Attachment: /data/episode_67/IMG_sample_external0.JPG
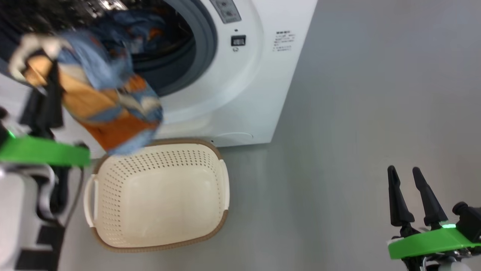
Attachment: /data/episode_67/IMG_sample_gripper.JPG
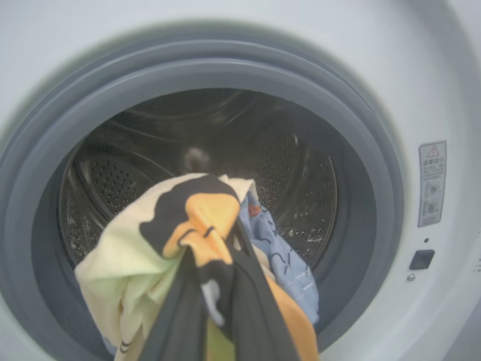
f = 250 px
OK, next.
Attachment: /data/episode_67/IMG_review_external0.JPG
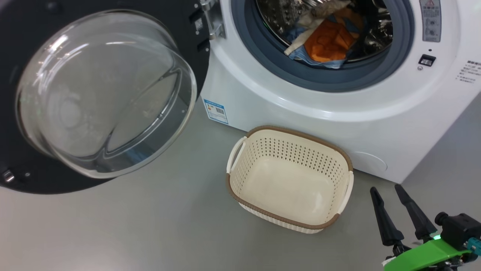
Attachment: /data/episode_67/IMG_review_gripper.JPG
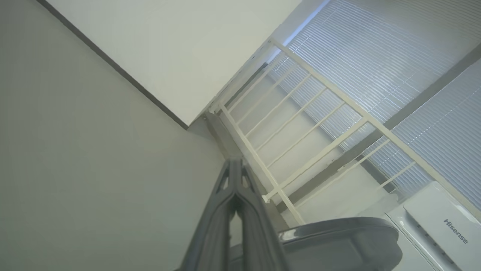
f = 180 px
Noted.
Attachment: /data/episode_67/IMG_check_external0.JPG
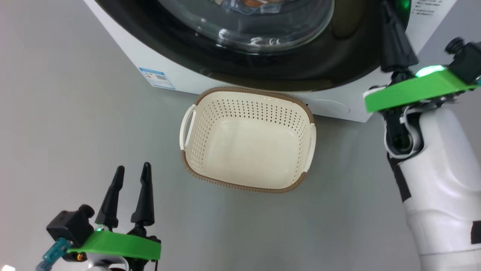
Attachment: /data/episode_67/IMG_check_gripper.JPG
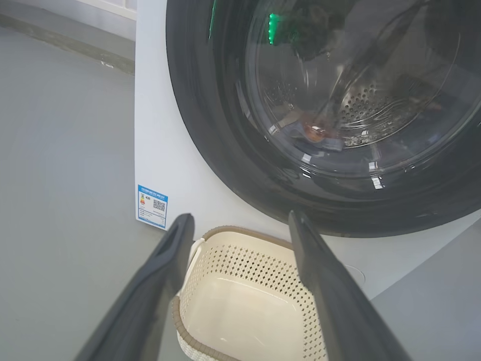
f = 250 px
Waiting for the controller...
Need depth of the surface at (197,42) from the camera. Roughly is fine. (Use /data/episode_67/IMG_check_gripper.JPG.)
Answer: I'd say 287 mm.
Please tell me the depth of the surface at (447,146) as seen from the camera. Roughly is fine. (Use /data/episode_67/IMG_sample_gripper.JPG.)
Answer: Roughly 182 mm from the viewpoint.
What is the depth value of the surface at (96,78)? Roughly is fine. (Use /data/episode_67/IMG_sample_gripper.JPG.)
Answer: About 120 mm from the camera.
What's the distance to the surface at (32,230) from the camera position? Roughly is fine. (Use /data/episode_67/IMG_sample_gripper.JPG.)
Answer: Around 145 mm.
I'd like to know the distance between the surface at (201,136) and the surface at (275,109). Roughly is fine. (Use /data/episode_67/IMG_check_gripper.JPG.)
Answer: Just about 116 mm.
